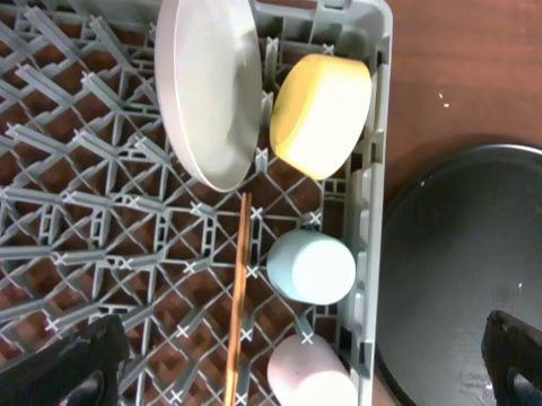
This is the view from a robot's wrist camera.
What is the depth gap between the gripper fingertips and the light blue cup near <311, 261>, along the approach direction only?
Something like 18.9 cm.
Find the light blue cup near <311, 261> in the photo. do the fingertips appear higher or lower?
The fingertips are lower in the photo.
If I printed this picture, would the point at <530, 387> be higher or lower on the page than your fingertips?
In the picture, the point at <530, 387> appears lower than the fingertips.
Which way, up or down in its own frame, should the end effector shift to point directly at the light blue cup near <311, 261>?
It's down in the gripper's frame.
